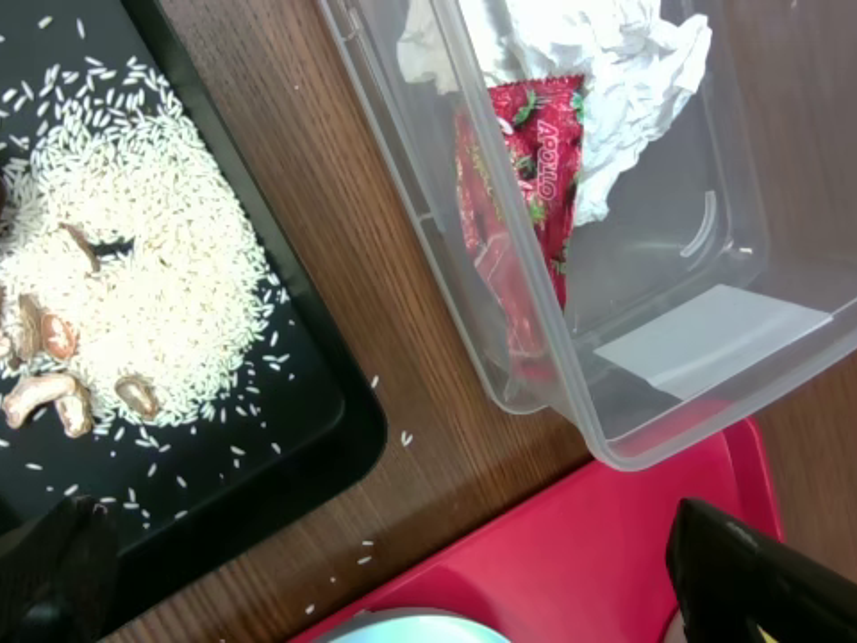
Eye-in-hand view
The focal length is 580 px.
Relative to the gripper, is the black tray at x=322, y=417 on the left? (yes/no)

Yes.

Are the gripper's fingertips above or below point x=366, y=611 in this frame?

Above.

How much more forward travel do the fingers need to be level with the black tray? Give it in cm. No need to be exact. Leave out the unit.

16

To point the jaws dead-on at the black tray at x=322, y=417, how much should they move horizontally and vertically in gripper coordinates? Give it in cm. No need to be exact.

3 to the left; 9 down

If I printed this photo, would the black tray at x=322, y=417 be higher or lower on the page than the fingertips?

Higher.

